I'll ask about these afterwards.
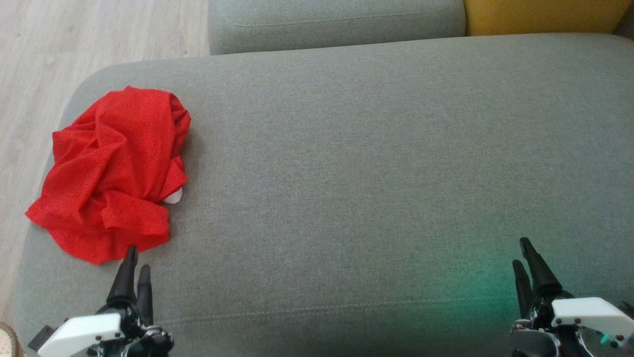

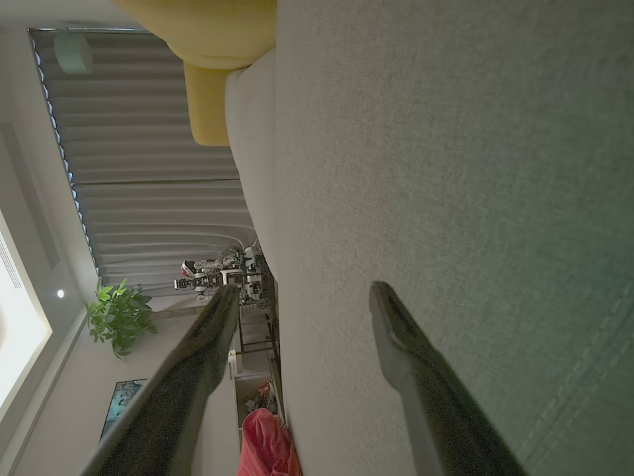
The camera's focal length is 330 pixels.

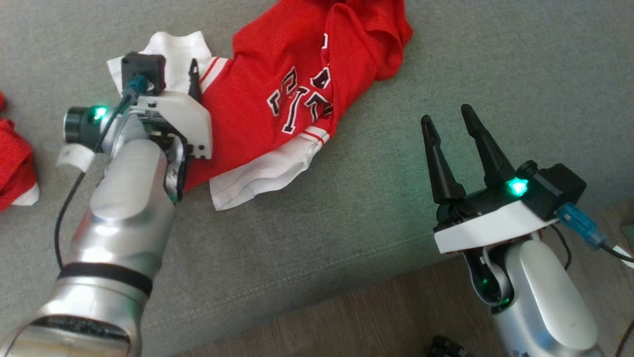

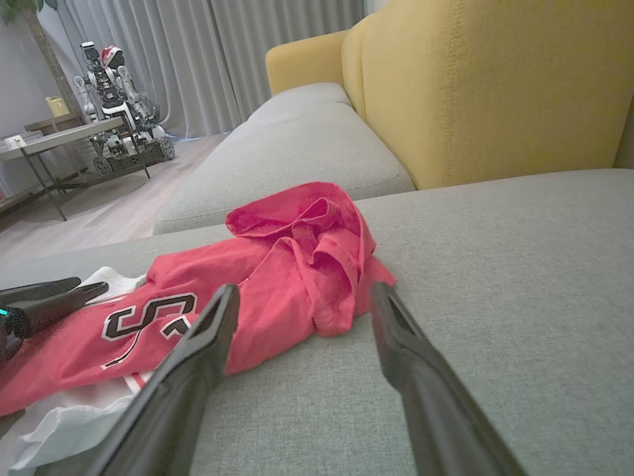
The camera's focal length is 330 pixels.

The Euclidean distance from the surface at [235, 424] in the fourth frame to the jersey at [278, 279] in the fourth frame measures 0.11 meters.
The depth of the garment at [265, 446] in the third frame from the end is 0.49 meters.
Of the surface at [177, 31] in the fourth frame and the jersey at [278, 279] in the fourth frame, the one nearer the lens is the jersey at [278, 279] in the fourth frame.
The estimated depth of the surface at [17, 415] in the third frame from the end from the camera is 2.37 meters.
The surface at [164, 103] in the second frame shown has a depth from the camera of 3.33 meters.
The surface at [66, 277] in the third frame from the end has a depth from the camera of 3.68 meters.
